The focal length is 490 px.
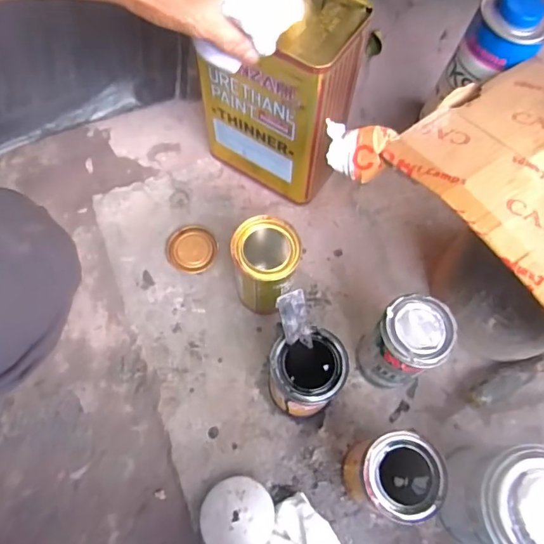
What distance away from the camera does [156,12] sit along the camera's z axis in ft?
1.26

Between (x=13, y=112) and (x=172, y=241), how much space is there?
23.9 centimetres

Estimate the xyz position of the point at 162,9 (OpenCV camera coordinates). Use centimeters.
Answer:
(-8.5, -20.4, 38.1)

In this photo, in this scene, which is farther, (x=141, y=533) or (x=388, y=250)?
(x=388, y=250)

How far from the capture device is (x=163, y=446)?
55.5 centimetres

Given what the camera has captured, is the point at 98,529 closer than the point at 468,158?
No

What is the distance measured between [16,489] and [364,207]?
542 mm

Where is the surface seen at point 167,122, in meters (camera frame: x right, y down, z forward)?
(-0.152, -0.218, 0.715)

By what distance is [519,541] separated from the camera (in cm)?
40.7

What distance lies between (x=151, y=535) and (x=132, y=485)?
56mm

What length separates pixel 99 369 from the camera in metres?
0.59

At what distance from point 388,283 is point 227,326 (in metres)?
0.21

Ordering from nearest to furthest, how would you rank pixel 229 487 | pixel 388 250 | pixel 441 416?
pixel 229 487, pixel 441 416, pixel 388 250

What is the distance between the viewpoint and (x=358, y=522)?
0.53 m

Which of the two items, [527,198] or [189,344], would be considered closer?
[527,198]

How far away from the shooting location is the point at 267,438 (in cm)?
55.7

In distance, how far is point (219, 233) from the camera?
64.2cm

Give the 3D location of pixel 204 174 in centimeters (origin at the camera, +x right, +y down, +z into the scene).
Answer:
(-9.5, -13.7, 68.6)

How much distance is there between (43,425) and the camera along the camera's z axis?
1.859 feet

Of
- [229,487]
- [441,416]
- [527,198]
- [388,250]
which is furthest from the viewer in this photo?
[388,250]

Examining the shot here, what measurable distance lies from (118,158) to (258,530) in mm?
505

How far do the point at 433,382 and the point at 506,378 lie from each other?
8.0 cm

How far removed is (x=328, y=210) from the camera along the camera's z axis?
0.67 meters
